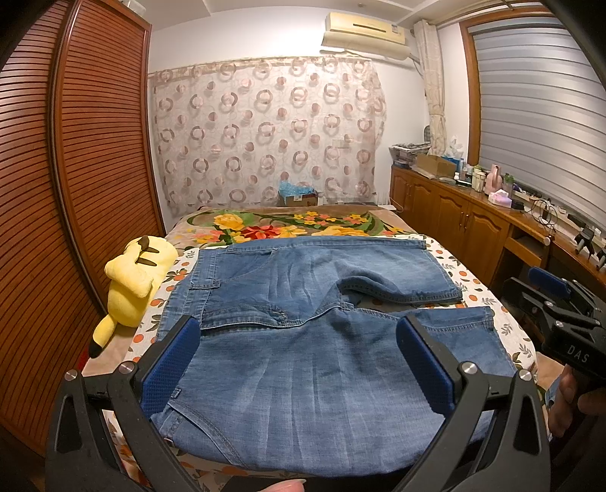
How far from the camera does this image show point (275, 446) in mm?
162

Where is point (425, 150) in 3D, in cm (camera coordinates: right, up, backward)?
(120.1, 96.6, -178.8)

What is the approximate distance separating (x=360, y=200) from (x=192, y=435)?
236.5cm

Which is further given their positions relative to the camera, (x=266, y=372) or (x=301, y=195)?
(x=301, y=195)

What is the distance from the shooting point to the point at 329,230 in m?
1.280

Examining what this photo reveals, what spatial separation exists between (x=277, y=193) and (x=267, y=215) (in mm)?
755

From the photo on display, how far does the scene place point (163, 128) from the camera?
1.708 m

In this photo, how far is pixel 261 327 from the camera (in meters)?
0.295

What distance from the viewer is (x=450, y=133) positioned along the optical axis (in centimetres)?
160.3

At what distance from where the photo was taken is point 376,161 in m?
2.130

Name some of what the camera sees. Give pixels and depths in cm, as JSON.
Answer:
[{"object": "bed", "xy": [474, 282], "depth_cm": 39.1}]

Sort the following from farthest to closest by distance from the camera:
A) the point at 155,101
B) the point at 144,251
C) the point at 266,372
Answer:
the point at 155,101
the point at 144,251
the point at 266,372

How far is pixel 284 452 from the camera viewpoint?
0.155 metres

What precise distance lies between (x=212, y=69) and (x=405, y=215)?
227.3 centimetres

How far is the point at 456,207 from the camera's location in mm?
1337

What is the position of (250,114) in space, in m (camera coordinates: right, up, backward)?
(-0.411, 1.246, -1.783)

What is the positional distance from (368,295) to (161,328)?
1.087 feet

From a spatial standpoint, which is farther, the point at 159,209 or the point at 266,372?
the point at 159,209
